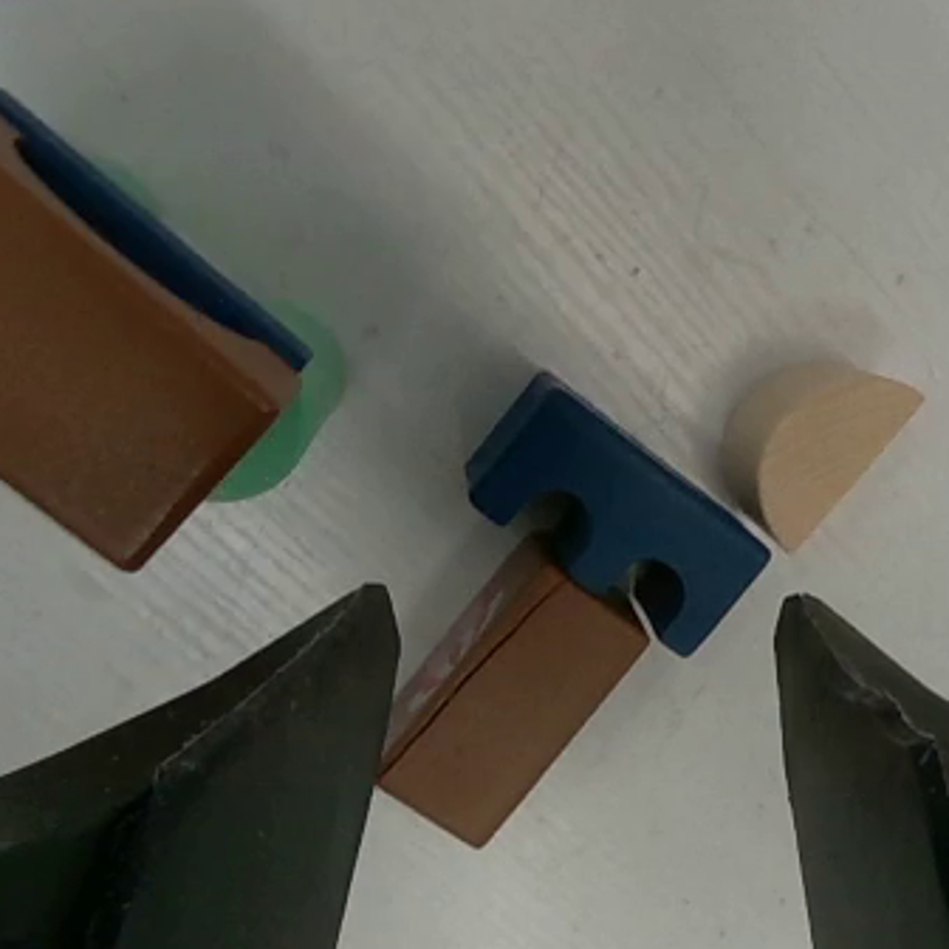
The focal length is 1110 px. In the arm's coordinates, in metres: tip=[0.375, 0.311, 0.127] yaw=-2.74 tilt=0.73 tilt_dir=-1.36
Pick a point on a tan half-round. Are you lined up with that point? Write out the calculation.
Tan half-round: at (823, 450)
Spot straight below the gripper: (535, 515)
Error right in the image ≈ 0.060 m
Error up in the image ≈ 0.013 m
Image right, in the arm's axes = (cos(yaw), sin(yaw)) = (cos(-2.74), sin(-2.74)) = (-0.920, -0.391)
Image up, in the arm's axes = (-sin(yaw), cos(yaw)) = (0.391, -0.920)
Move = error right × image right + error up × image up = 0.060 × (-0.920, -0.391) + 0.013 × (0.391, -0.920) = (-0.050, -0.035) m
Target = tip + move = (0.375, 0.311) + (-0.050, -0.035) = (0.325, 0.276) m
Distance to move = √((-0.050)² + (-0.035)²) = 0.061 m
Lined up (within 0.02 m)? 0.061 ≥ 0.02, so no
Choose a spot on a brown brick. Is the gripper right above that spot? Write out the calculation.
Brown brick: at (512, 701)
Spot straight below the gripper: (535, 515)
Error right in the image ≈ -0.005 m
Error up in the image ≈ -0.040 m
Image right, in the arm's axes = (cos(yaw), sin(yaw)) = (cos(-2.74), sin(-2.74)) = (-0.920, -0.391)
Image up, in the arm's axes = (-sin(yaw), cos(yaw)) = (0.391, -0.920)
Move = error right × image right + error up × image up = -0.005 × (-0.920, -0.391) + (-0.040) × (0.391, -0.920) = (-0.011, 0.039) m
Target = tip + move = (0.375, 0.311) + (-0.011, 0.039) = (0.364, 0.350) m
Distance to move = √((-0.011)² + 0.039²) = 0.041 m
Lined up (within 0.02 m)? 0.041 ≥ 0.02, so no
